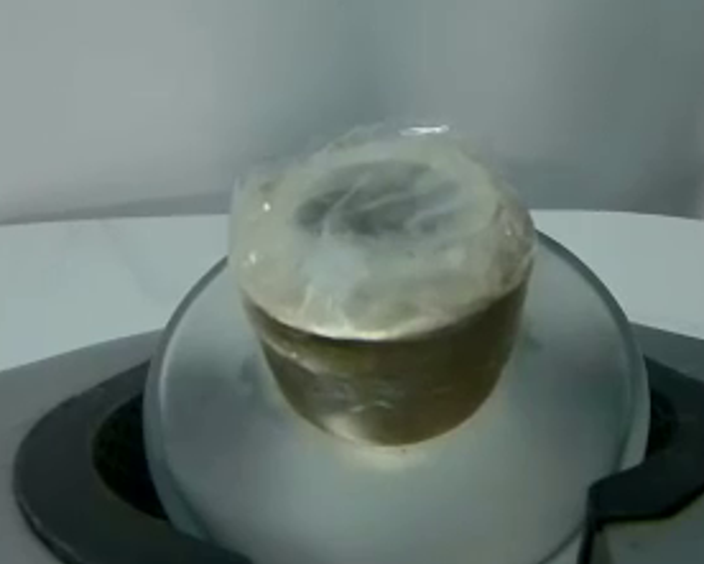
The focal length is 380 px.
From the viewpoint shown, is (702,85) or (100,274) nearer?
(100,274)

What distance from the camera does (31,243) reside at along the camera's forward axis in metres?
0.200

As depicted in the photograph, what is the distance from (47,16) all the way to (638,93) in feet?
1.683

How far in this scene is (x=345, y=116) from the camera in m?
0.241

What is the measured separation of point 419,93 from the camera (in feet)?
0.798

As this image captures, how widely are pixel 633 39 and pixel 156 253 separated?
0.431 m

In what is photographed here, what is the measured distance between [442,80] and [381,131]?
2.32 inches

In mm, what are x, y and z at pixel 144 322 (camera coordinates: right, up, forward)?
(-87, -21, 162)

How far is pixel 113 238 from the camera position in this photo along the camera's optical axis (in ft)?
0.660

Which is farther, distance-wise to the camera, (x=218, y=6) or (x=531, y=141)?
(x=531, y=141)

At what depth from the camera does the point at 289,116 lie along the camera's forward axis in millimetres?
231

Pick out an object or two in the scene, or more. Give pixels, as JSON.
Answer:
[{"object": "small container", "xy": [381, 284]}]

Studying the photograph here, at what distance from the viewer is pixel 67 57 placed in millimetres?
169

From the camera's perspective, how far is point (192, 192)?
250 mm

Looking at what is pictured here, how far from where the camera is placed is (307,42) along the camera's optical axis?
0.655ft

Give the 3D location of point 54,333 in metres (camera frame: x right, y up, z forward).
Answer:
(-0.128, -0.031, 0.156)

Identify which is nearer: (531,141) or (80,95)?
(80,95)

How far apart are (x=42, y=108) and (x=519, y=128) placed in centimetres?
35.4
